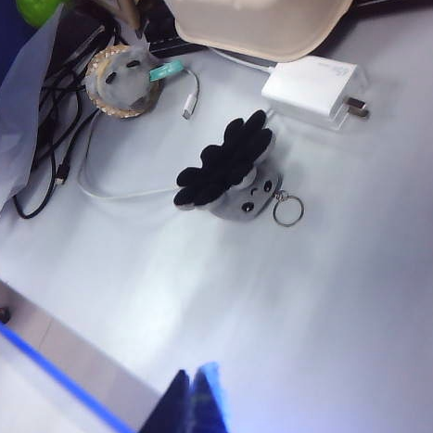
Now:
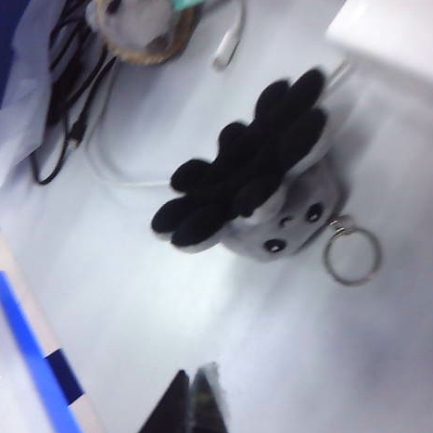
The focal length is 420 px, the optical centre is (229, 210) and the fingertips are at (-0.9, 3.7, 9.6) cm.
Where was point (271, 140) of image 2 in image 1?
[241, 146]
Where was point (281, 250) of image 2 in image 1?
[251, 210]
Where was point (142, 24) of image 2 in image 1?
[129, 90]
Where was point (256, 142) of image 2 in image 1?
[230, 150]
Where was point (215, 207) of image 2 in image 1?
[216, 184]
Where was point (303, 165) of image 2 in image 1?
[261, 158]
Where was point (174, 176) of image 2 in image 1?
[178, 178]
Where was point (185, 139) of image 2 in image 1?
[164, 165]
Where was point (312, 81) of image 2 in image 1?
[259, 116]
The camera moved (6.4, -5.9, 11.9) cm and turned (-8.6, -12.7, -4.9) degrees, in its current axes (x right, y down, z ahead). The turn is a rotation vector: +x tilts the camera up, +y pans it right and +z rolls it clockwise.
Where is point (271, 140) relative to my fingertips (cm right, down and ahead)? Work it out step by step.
Same point in image 1: (241, 146)
Lens distortion: small
Without the rotation = (241, 146) rotated by (8.6, 12.7, 4.9) degrees = (347, 81)
Shift in x = 347 - 271 = 76 px
Pixels from centre = 347 - 229 = 118 px
Depth = (focal length · move right - pixels from centre · move ahead) / shift = (420 · 6.4 - 118 · 11.9) / 76 = (2688 - 1404.2) / 76 = 1283.8 / 76 = 16.9 cm
Right of the camera = (x - centre x) · depth / focal length = (271 - 229) · 16.9 / 420 = 1.7 cm
Down from the camera = (y - centre y) · depth / focal length = (140 - 210) · 16.9 / 420 = -2.8 cm
From the fingertips = (right, down, depth) - fingertips = (1.7, -2.8, 16.9) - (-0.9, 3.7, 9.6) = (2.6, -6.5, 7.3) cm
Between the fingers? no
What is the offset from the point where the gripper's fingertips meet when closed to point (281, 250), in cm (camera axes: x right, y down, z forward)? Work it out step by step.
Same point in image 1: (251, 210)
Lens distortion: small
Without the rotation = (251, 210) rotated by (8.6, 12.7, 4.9) degrees = (351, 151)
Shift in y = 151 - 250 = -99 px
Pixels from centre = 151 - 210 = -59 px
Depth = (focal length · move down - pixels from centre · move ahead) / shift = (420 · (-5.9) - (-59) · 11.9) / (-99) = (-2478 - (-702.1)) / (-99) = -1775.9 / (-99) = 17.9 cm
Right of the camera = (x - centre x) · depth / focal length = (281 - 229) · 17.9 / 420 = 2.2 cm
Down from the camera = (y - centre y) · depth / focal length = (250 - 210) · 17.9 / 420 = 1.7 cm
From the fingertips = (right, down, depth) - fingertips = (2.2, 1.7, 17.9) - (-0.9, 3.7, 9.6) = (3.1, -2.0, 8.3) cm
Between the fingers? no
